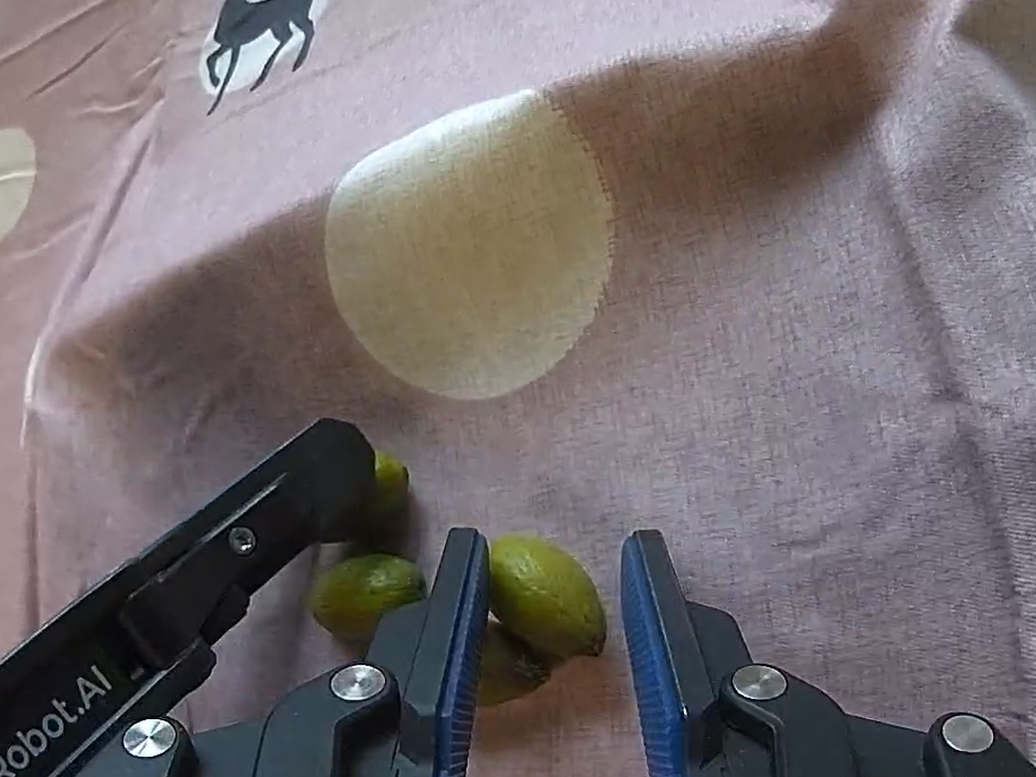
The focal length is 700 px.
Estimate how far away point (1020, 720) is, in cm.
7.7
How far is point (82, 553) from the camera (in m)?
0.172
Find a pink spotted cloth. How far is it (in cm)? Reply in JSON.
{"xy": [728, 18], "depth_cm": 12.8}
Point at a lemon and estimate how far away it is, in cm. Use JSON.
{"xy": [540, 590], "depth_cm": 11.8}
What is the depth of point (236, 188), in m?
0.200
